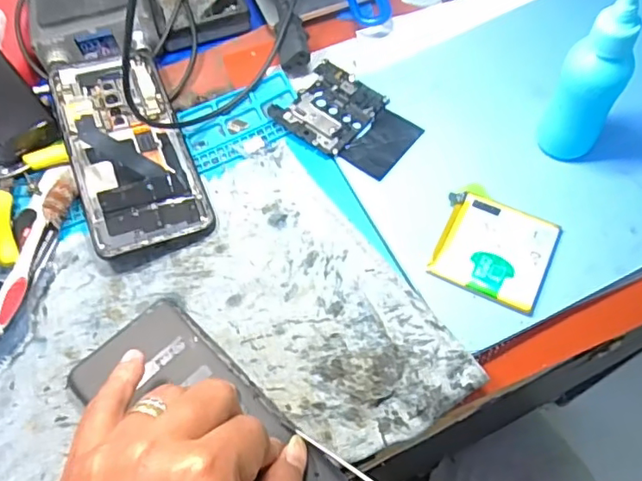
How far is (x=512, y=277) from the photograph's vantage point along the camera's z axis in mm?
315

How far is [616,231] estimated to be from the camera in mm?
330

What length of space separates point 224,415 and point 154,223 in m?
0.14

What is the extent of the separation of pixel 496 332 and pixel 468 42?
0.22 m

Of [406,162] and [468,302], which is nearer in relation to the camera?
[468,302]

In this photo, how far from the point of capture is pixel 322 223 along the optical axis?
0.35 meters

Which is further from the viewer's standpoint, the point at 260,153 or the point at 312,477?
the point at 260,153

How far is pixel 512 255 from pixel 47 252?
0.28 metres

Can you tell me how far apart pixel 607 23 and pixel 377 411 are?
0.23 meters

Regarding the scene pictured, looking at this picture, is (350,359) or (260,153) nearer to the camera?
(350,359)

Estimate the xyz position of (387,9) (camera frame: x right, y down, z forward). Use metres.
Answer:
(0.049, -0.171, 0.411)

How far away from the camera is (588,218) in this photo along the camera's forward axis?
335 mm

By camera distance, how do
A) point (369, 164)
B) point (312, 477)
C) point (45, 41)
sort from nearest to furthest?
point (312, 477) → point (369, 164) → point (45, 41)

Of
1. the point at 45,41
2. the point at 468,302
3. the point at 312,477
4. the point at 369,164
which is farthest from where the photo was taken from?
the point at 45,41

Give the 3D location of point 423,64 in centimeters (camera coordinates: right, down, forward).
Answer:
(7.4, -12.7, 40.0)

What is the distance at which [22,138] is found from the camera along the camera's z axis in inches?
14.83

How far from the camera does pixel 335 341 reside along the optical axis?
0.31 meters

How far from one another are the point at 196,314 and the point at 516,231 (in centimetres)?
19.5

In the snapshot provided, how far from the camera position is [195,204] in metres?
0.35

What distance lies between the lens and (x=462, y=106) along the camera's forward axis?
1.257 feet

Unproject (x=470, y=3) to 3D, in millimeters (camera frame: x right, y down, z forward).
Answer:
(114, -181, 425)

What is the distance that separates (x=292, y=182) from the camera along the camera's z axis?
1.187 feet

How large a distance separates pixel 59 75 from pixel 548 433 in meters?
0.51
